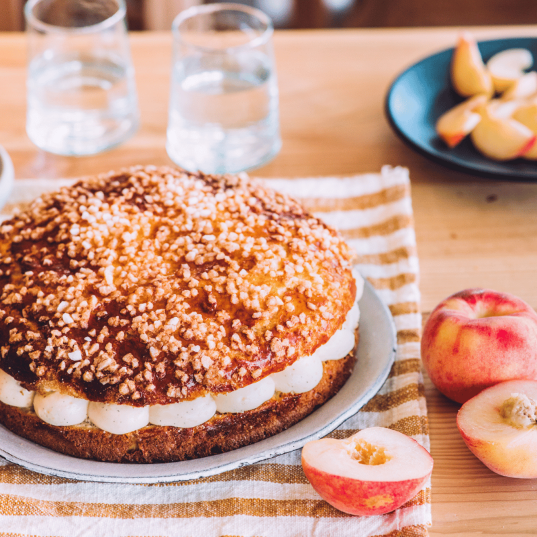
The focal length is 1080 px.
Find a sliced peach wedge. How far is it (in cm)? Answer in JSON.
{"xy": [469, 68], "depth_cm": 82.7}
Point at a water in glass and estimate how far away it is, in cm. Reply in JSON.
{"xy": [223, 113], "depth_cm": 77.1}
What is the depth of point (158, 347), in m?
0.573
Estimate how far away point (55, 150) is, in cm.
82.3
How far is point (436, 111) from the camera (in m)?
0.830
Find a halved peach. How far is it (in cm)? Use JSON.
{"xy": [366, 470], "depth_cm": 56.2}
